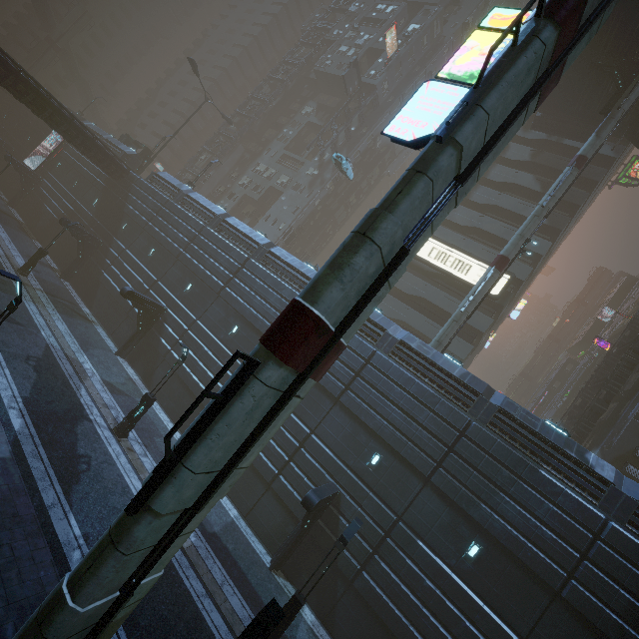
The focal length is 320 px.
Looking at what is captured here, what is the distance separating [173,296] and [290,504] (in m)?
17.3

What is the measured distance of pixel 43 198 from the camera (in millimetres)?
36656

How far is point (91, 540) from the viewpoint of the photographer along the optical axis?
35.2 ft

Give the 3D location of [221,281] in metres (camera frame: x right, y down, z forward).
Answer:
(-7.41, -2.90, 24.06)

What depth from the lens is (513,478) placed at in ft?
47.4

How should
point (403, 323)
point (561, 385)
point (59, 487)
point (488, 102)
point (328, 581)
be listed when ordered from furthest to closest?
point (561, 385), point (403, 323), point (328, 581), point (59, 487), point (488, 102)

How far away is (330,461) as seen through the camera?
17.1 m

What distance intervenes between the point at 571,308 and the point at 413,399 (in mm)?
61968

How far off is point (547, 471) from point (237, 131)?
59.7m

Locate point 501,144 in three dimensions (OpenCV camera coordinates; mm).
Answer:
(4538, -4364, 7957)

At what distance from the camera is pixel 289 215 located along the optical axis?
43.3m

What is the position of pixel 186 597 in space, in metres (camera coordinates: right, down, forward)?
(-4.74, 9.89, 11.37)

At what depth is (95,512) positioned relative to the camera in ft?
38.4

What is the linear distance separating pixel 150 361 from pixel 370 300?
21.9m

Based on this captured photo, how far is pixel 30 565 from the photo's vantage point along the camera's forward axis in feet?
29.3

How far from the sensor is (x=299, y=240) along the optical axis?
4844 cm

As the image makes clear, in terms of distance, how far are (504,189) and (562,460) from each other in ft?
93.5

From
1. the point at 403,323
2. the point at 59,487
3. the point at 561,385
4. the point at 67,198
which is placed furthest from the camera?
the point at 561,385

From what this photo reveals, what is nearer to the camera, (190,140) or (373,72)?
(373,72)

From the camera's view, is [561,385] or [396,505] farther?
[561,385]

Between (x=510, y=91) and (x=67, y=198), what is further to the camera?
(x=67, y=198)

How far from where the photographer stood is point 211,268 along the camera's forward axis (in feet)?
81.3

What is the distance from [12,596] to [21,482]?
3780 millimetres
